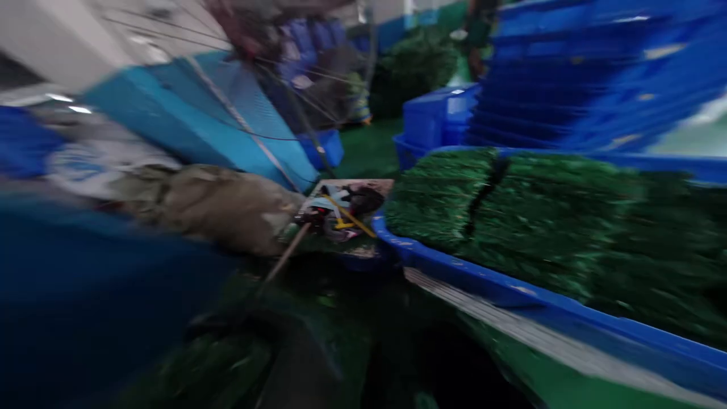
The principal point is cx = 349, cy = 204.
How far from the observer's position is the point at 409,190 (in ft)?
1.252

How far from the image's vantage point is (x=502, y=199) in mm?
315

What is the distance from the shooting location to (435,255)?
31.9 centimetres

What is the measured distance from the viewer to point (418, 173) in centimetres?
37.4

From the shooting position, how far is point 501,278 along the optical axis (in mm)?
273

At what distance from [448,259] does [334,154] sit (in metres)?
1.784

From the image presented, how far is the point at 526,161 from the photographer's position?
339 millimetres

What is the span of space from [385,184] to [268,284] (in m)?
0.624

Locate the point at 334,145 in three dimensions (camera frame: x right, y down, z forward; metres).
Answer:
(-0.152, -0.817, 1.851)

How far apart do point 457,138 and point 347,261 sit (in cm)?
139.6

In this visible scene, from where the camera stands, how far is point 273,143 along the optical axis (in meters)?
1.209

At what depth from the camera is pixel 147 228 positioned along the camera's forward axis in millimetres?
830

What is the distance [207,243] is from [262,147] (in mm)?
837

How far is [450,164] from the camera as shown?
0.381 meters

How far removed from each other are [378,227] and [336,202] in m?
0.428

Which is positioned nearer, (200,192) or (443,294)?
(443,294)

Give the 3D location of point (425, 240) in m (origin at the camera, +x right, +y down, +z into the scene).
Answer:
(0.155, 0.095, 0.361)

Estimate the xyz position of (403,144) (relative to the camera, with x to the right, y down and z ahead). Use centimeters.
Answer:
(37.4, -54.0, 121.0)

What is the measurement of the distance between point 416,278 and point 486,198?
26.36 inches
